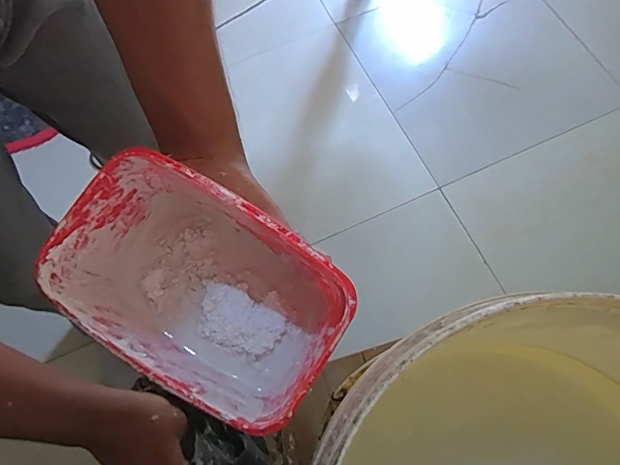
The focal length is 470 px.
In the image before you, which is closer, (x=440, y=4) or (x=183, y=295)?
(x=183, y=295)

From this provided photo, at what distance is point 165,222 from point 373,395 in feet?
0.602

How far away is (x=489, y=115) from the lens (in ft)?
4.543

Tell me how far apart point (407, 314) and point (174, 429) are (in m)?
0.835

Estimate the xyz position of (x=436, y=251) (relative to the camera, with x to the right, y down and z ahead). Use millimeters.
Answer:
(318, 49, 1168)

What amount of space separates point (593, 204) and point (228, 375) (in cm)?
128.0

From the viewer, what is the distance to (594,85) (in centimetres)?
136.0

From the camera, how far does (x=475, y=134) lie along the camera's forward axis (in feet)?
4.648

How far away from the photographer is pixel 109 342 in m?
0.237

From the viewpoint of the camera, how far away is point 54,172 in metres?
1.283

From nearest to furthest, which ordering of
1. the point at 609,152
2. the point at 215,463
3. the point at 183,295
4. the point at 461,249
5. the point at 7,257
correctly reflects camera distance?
1. the point at 183,295
2. the point at 215,463
3. the point at 7,257
4. the point at 461,249
5. the point at 609,152

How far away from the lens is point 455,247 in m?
1.151

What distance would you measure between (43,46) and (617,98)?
1422 millimetres

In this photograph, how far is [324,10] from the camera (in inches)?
56.34

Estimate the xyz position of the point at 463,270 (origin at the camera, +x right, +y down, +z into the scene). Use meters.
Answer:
(0.373, 0.093, 1.135)

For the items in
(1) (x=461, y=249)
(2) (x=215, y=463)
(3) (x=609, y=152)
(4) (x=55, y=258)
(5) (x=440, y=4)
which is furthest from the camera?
(5) (x=440, y=4)

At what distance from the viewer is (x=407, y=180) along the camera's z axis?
4.017ft

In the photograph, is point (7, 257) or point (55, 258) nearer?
point (55, 258)

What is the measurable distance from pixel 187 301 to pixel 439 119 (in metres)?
1.290

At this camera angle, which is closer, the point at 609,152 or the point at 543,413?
the point at 543,413

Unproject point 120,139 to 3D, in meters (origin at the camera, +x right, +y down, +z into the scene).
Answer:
(-0.254, -0.125, 0.626)

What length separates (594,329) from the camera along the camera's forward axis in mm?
310

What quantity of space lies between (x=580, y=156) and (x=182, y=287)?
1.297 meters
